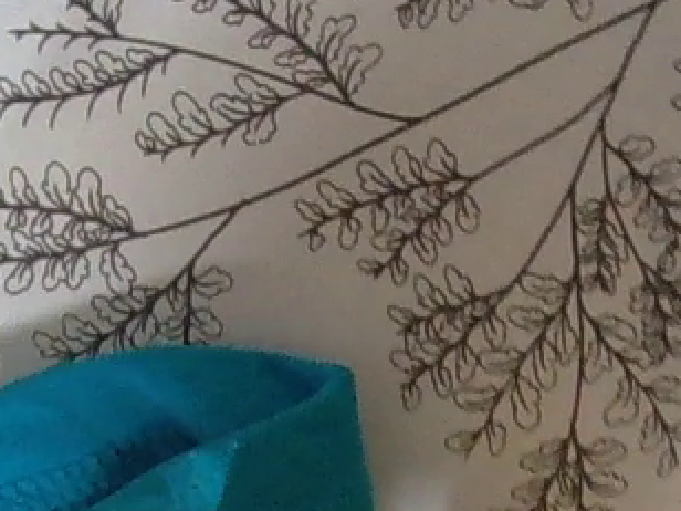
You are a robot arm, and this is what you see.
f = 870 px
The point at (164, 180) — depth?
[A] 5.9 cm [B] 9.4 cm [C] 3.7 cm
[B] 9.4 cm
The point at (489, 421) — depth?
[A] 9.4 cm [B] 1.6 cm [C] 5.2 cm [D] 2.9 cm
[A] 9.4 cm
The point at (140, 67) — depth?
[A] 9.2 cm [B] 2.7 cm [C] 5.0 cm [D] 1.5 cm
[A] 9.2 cm
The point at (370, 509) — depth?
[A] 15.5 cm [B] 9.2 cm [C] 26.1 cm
[B] 9.2 cm
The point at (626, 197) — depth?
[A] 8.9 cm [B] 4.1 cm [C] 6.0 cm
[A] 8.9 cm
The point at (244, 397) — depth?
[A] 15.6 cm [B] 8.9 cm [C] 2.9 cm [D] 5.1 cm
[B] 8.9 cm
